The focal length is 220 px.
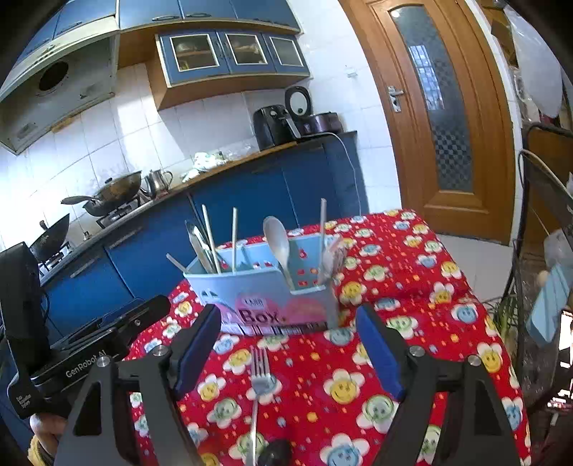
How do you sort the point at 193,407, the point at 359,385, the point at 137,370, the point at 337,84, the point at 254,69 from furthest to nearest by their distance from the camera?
the point at 337,84 → the point at 254,69 → the point at 193,407 → the point at 359,385 → the point at 137,370

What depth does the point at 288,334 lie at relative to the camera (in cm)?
27.6

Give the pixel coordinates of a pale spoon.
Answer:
(276, 239)

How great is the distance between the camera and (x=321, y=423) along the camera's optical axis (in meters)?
0.154

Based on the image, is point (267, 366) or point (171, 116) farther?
point (171, 116)

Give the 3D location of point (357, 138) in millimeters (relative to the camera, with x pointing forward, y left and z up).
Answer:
(1401, -510, 809)

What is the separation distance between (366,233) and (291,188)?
0.719 m

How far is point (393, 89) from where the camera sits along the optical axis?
3.231ft

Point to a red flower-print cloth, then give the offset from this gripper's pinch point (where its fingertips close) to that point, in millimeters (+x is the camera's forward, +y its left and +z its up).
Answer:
[405, 272], offset (168, -177, 1)

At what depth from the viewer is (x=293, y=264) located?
29.4 cm

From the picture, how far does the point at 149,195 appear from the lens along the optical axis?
998 mm

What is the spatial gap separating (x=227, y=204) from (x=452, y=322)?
2.789 feet

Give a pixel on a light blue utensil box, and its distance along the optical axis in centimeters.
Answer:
[261, 290], 24.4 centimeters

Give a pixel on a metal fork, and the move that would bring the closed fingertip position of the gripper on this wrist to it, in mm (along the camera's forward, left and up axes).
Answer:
(258, 383), offset (84, 33, -114)

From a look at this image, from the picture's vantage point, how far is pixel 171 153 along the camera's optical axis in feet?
3.560

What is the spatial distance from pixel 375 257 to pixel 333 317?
150 mm

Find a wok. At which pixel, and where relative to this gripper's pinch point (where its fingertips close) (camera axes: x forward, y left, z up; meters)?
(115, 190), offset (0.531, 0.694, 0.274)

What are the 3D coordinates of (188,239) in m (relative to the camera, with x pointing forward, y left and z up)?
(0.781, 0.378, 0.038)

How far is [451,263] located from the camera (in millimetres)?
276

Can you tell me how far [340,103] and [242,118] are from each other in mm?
721

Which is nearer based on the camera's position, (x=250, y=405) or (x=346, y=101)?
(x=250, y=405)

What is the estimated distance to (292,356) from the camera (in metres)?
0.237

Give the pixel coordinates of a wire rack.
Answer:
(523, 224)
